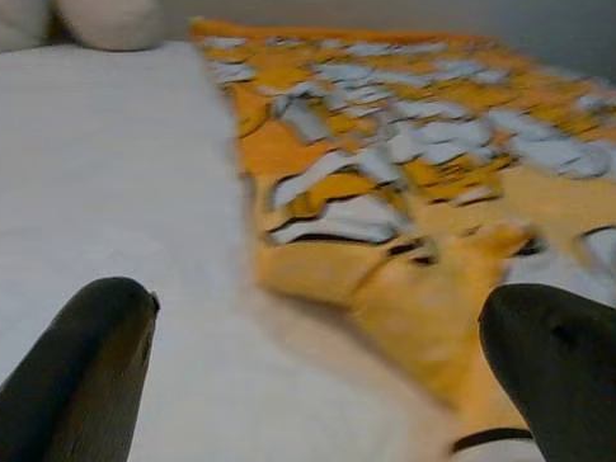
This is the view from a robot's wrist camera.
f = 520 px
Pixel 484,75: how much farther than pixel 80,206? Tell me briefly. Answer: 22.9 inches more distance.
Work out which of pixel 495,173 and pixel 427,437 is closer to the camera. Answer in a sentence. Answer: Pixel 427,437 is in front.
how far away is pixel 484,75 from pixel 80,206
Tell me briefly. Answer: Around 33.7 inches, point to point.
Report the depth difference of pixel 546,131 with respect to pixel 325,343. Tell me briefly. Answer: Around 16.8 inches, I think.
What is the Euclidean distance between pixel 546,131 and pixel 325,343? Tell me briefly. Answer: About 22.8 inches, straight-line.
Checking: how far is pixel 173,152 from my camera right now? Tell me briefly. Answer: Estimated at 23.1 inches.
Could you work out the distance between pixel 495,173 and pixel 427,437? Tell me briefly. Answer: About 15.6 inches apart.
